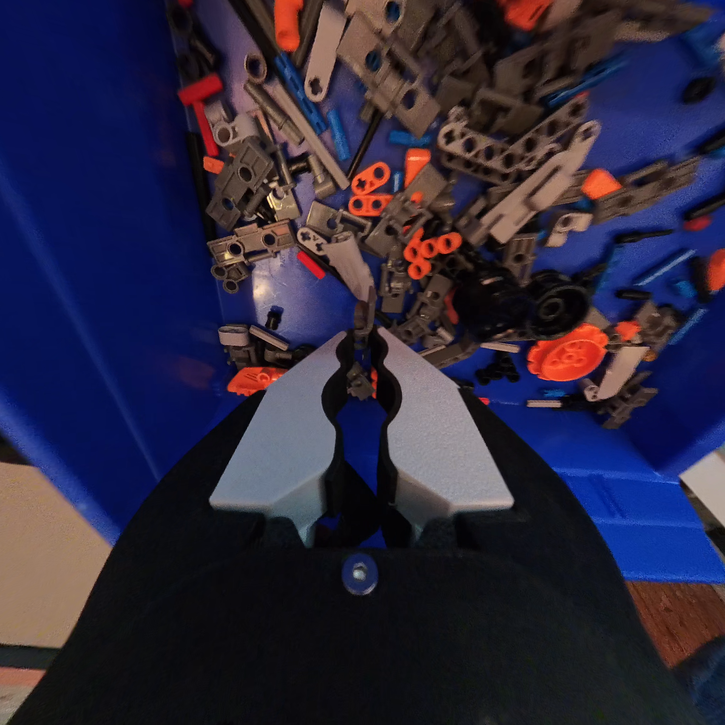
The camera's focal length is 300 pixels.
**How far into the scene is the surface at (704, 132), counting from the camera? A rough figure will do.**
12cm

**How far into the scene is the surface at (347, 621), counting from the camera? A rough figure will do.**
4cm

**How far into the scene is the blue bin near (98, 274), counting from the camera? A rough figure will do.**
9cm

